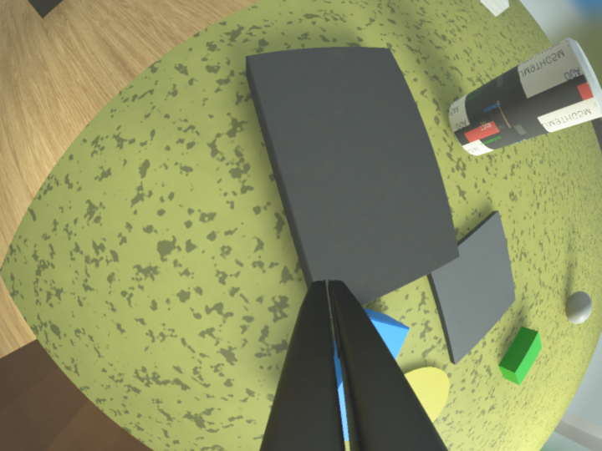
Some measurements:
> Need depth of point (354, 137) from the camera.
approximately 132 millimetres
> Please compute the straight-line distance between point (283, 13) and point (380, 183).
approximately 161 millimetres
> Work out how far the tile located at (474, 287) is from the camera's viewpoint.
approximately 169 millimetres
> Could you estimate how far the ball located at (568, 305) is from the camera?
approximately 221 millimetres
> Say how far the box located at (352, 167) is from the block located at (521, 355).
approximately 285 millimetres
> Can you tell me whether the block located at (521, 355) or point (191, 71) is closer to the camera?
point (191, 71)
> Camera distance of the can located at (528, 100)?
approximately 95 millimetres
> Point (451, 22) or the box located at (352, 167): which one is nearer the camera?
the box located at (352, 167)
